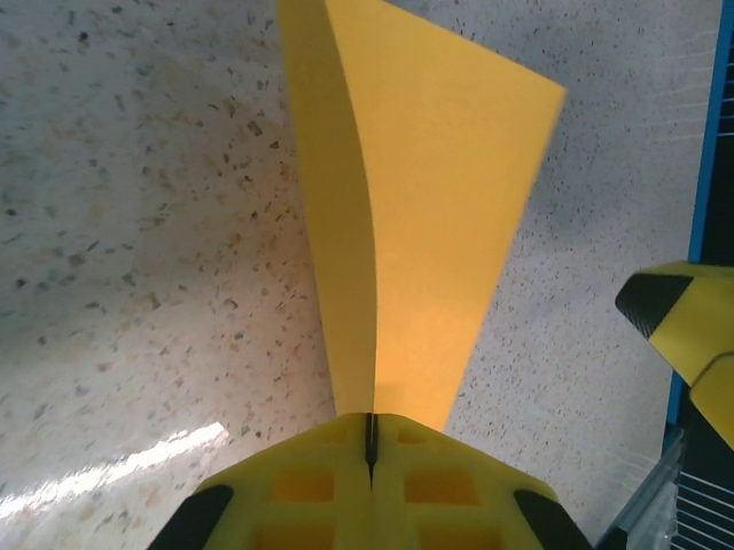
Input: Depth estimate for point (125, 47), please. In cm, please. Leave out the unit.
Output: 10.5
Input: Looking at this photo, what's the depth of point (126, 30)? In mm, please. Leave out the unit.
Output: 105
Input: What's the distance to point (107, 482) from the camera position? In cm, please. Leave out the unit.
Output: 11.7
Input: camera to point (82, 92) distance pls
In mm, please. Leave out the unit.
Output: 101
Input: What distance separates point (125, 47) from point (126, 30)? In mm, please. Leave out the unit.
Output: 4
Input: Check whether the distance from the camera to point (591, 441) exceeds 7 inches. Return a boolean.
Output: true
